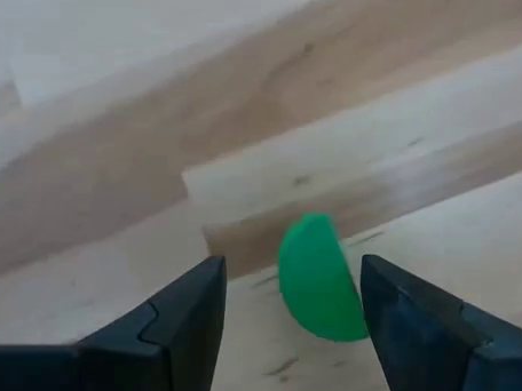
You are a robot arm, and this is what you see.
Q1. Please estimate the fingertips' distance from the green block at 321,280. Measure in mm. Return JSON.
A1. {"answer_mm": 7}

